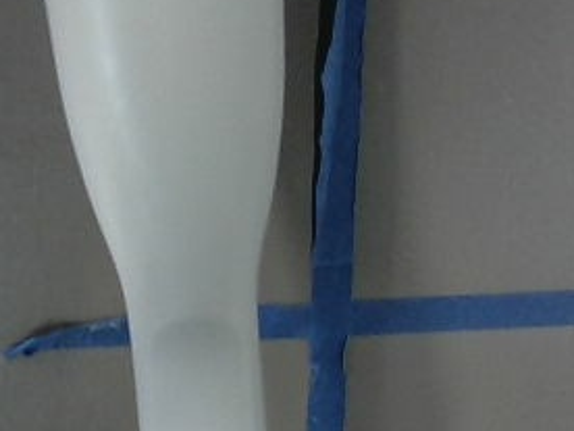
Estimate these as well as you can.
In camera coordinates, the spot at pixel (190,365) has a depth of 16.7 centimeters.
Along the camera's viewing axis, the spot at pixel (512,286) is 23.9 centimeters out.
From the camera's viewpoint, the closer of the spot at pixel (473,392) and the spot at pixel (190,55) is the spot at pixel (190,55).
Looking through the camera, the spot at pixel (518,263) is about 23.8 centimeters away.
Taking depth into account, the spot at pixel (512,286) and the spot at pixel (473,392) are 3.0 centimeters apart.
In the depth comparison of the spot at pixel (90,113) and the spot at pixel (460,207), the closer one is the spot at pixel (90,113).
The estimated distance from the spot at pixel (190,365) to the spot at pixel (460,207) is 8.9 centimeters.
The segment joining the spot at pixel (90,113) and the spot at pixel (190,55) has a length of 1.9 centimeters.
